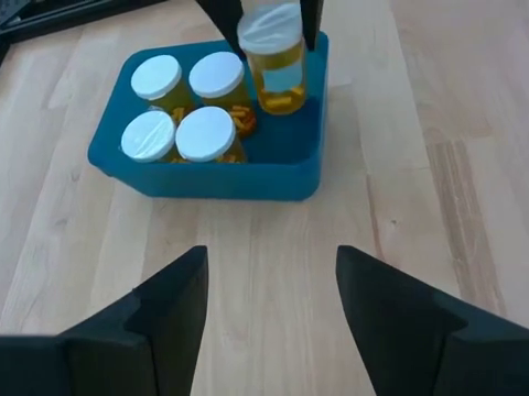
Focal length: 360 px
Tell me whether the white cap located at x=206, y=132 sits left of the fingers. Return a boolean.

True

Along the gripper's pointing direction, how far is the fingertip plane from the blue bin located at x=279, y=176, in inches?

5.4 inches

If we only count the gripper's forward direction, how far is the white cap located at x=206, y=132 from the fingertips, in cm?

16.0 centimetres

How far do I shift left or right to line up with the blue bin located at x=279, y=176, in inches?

0.6 inches right

